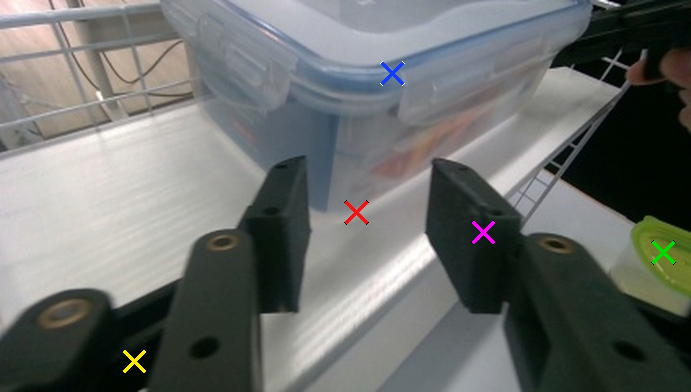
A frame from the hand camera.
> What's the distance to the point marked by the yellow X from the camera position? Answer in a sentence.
By my estimate, the point marked by the yellow X is 6.2 cm from the camera.
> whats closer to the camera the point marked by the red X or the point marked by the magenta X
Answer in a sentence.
The nearer to the camera, of the point marked by the red X and the point marked by the magenta X, is the point marked by the magenta X.
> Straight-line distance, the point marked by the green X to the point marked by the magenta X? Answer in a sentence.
Going straight from the point marked by the green X to the point marked by the magenta X covers 42.2 cm.
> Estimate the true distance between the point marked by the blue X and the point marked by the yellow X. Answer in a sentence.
The segment joining the point marked by the blue X and the point marked by the yellow X has a length of 10.2 cm.
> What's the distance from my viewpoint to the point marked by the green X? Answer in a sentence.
The camera sees the point marked by the green X at a depth of 36.9 cm.
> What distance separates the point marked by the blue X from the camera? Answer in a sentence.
By my estimate, the point marked by the blue X is 11.6 cm from the camera.
